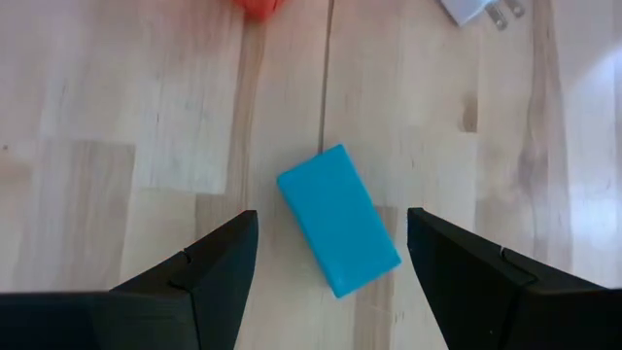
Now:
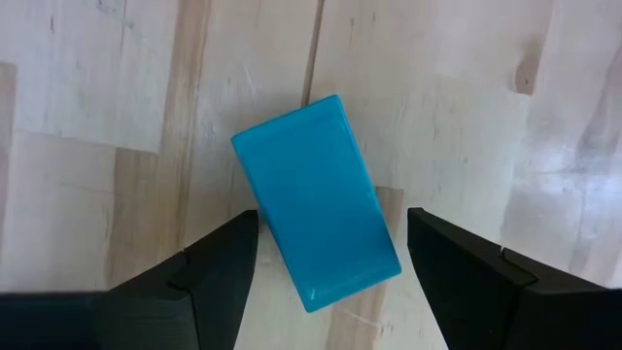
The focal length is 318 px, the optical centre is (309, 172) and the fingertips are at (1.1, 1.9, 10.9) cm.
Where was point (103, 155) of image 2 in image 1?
[188, 199]
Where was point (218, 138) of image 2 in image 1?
[264, 181]
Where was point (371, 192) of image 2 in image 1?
[374, 210]
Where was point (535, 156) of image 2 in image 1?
[489, 175]
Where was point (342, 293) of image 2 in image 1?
[362, 281]
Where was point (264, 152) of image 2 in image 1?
[299, 184]
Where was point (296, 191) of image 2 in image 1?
[323, 209]
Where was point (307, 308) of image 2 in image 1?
[337, 294]
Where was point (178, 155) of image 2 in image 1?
[238, 194]
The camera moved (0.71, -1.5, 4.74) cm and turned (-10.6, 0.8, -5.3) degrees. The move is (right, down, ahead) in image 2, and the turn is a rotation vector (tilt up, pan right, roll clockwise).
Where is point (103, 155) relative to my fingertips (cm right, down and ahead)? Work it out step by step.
Same point in image 1: (188, 199)
Lens distortion: small
Without the rotation = (188, 199) rotated by (10.6, -0.8, 5.3) degrees = (183, 128)
Parallax in x = 183 − 103 = 80 px
Pixels from centre = 183 − 309 = -126 px
Depth = (focal length × move right − pixels from centre × move ahead) / parallax = (318 × 0.71 − (-126) × 4.74) / 80 = (225.78 − (-597.24)) / 80 = 823.02 / 80 = 10.3 cm
Right of the camera = (x − centre x) × depth / focal length = (103 − 309) × 10.3 / 318 = -6.7 cm
Down from the camera = (y − centre y) × depth / focal length = (155 − 172) × 10.3 / 318 = -0.6 cm
Offset = (right, down, depth) − fingertips = (-6.7, -0.6, 10.3) − (1.1, 1.9, 10.9) = (-7.8, -2.5, -0.6) cm
If I closed now, would that point be between the fingertips? no
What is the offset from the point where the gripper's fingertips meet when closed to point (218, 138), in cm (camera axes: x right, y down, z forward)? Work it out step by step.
Same point in image 1: (264, 181)
Lens distortion: small
Without the rotation = (264, 181) rotated by (10.6, -0.8, 5.3) degrees = (261, 117)
Parallax in x = 261 − 218 = 43 px
Pixels from centre = 261 − 309 = -48 px
Depth = (focal length × move right − pixels from centre × move ahead) / parallax = (318 × 0.71 − (-48) × 4.74) / 43 = (225.78 − (-227.52)) / 43 = 453.3 / 43 = 10.5 cm
Right of the camera = (x − centre x) × depth / focal length = (218 − 309) × 10.5 / 318 = -3.0 cm
Down from the camera = (y − centre y) × depth / focal length = (138 − 172) × 10.5 / 318 = -1.1 cm
Offset = (right, down, depth) − fingertips = (-3.0, -1.1, 10.5) − (1.1, 1.9, 10.9) = (-4.1, -3.0, -0.4) cm
If I closed now, would that point be between the fingertips? no
